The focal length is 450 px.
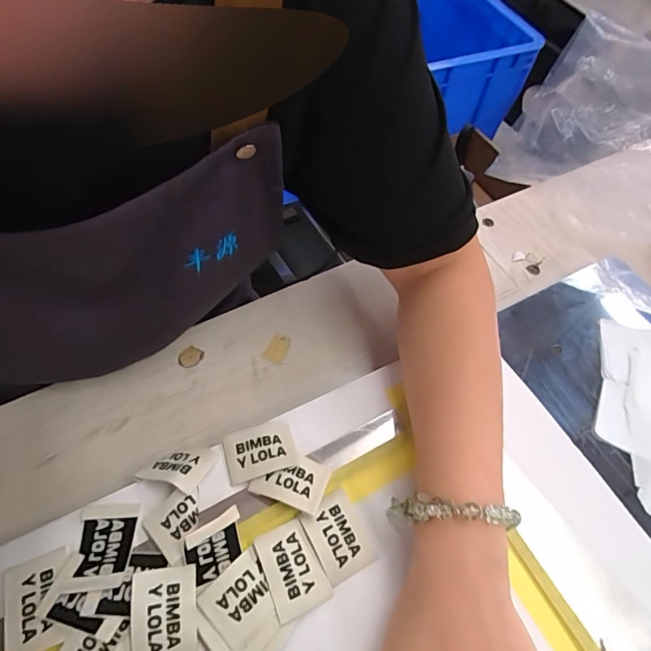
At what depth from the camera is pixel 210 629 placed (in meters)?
0.247

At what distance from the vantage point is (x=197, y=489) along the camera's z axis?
0.285 m

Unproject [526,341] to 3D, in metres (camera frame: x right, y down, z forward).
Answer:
(0.163, 0.013, 0.363)

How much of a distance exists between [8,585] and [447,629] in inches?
9.70

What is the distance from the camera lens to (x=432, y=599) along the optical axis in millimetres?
233

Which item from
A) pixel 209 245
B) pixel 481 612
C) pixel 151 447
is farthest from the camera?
pixel 151 447

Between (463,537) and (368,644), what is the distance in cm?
8.6

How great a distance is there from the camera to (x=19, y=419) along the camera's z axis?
32.9 centimetres

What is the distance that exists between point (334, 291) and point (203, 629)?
0.264 m

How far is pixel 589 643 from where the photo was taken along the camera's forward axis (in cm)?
26.1

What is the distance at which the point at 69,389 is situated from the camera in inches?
13.39

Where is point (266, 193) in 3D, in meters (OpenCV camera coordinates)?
(-0.037, -0.082, 0.278)

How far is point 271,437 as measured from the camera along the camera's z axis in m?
0.306

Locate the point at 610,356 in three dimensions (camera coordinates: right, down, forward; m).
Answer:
(0.232, 0.025, 0.363)

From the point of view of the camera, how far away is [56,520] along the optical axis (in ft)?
0.924

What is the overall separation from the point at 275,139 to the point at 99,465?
9.77 inches

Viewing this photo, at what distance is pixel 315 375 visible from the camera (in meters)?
0.363

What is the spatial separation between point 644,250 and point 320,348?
1.086ft

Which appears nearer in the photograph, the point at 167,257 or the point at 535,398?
the point at 167,257

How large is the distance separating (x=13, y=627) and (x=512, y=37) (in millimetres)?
982

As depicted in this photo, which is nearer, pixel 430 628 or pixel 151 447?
pixel 430 628

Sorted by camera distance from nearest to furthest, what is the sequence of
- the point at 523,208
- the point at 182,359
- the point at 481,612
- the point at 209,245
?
the point at 481,612 < the point at 209,245 < the point at 182,359 < the point at 523,208
